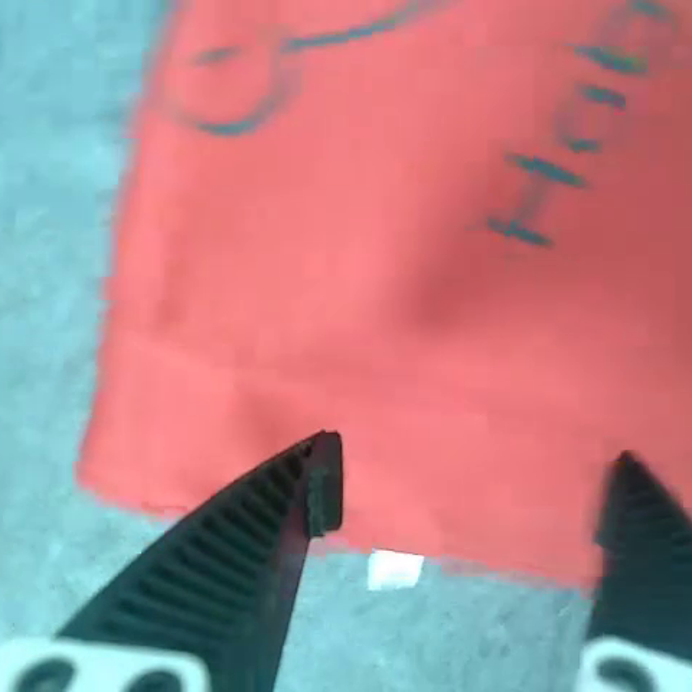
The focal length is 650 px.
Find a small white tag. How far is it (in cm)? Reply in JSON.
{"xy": [395, 573], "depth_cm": 20.4}
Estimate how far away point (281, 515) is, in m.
0.106
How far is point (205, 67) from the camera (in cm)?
14.4
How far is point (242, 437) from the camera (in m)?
0.185
